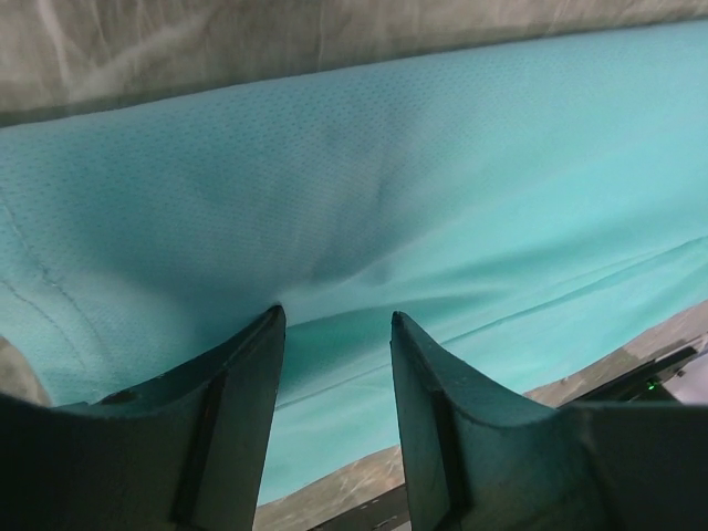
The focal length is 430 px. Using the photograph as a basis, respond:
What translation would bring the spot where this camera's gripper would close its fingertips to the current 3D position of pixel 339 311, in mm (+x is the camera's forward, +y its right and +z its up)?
(17, 1, 1)

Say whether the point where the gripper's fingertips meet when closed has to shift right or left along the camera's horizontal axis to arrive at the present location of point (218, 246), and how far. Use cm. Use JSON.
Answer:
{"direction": "left", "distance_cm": 3.1}

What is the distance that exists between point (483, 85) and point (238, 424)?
112mm

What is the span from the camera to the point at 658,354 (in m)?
0.48

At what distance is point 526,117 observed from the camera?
14.0cm

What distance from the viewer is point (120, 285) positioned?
11.3 cm

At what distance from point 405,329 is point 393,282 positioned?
4.6cm

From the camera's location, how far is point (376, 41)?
0.10 m

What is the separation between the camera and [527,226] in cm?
18.6

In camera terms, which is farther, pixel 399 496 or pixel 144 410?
pixel 399 496

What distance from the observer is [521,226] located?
0.604 feet

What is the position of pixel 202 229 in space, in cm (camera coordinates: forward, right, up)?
(11.4, -3.9, 1.0)

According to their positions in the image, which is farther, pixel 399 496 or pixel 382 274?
pixel 399 496

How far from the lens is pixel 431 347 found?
10.8 centimetres

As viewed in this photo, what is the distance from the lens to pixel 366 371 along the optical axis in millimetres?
197

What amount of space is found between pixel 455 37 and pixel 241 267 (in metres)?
0.09

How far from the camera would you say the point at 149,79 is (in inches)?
3.42

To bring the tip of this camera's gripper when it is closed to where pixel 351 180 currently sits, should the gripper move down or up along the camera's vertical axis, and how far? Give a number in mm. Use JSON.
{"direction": "up", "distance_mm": 43}

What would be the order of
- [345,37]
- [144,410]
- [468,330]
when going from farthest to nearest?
[468,330]
[345,37]
[144,410]

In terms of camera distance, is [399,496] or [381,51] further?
[399,496]

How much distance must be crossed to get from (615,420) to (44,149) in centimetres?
10.4

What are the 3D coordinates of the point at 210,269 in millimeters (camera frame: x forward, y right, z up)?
(123, -40, 0)

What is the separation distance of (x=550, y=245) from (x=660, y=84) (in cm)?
7.6

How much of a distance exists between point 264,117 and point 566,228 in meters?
0.16

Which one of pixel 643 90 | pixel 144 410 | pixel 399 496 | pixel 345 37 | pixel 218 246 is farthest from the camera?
pixel 399 496

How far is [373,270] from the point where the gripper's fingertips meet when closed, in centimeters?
2.3

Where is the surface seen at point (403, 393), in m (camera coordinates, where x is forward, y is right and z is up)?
(0.116, 0.014, -0.034)
